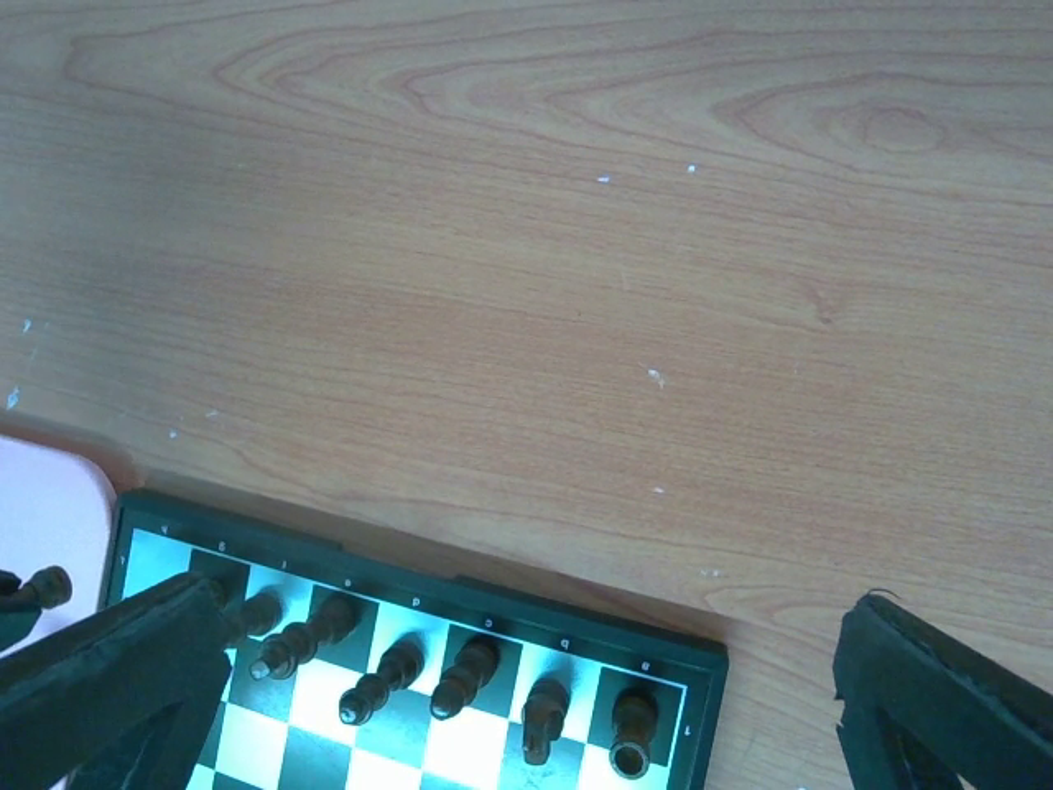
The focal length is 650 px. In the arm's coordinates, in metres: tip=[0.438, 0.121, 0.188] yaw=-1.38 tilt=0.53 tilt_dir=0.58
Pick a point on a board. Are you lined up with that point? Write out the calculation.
Board: at (280, 736)
Where the gripper would land: (627, 492)
Error right in the picture ≈ -0.148 m
Error up in the picture ≈ -0.109 m
Picture right, in the arm's axes = (cos(yaw), sin(yaw)) = (cos(-1.38), sin(-1.38)) = (0.190, -0.982)
Picture up, in the arm's axes = (-sin(yaw), cos(yaw)) = (0.982, 0.190)
Move = error right · picture right + error up · picture up = -0.148 · (0.190, -0.982) + (-0.109) · (0.982, 0.190) = (-0.135, 0.125) m
Target = tip + move = (0.438, 0.121) + (-0.135, 0.125) = (0.303, 0.246) m
Length of the move = √((-0.135)² + 0.125²) = 0.184 m
Lined up (within 0.02 m)? 0.184 ≥ 0.02, so no
